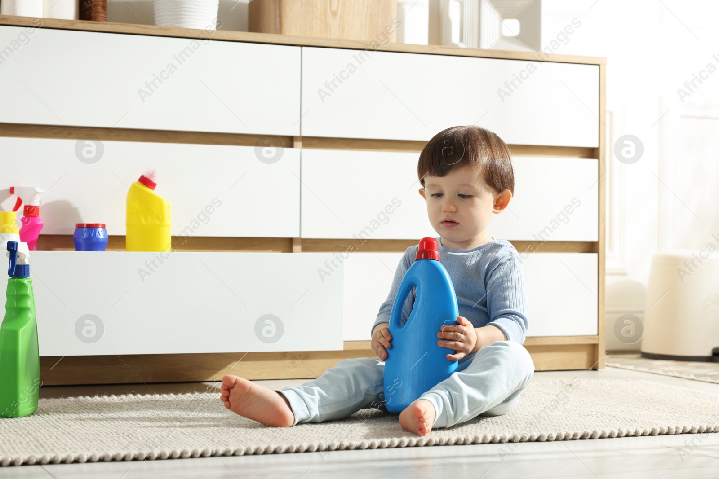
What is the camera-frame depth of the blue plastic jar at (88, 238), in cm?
326.2
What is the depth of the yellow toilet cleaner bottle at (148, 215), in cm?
330.2
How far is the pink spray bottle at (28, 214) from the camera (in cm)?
326.9
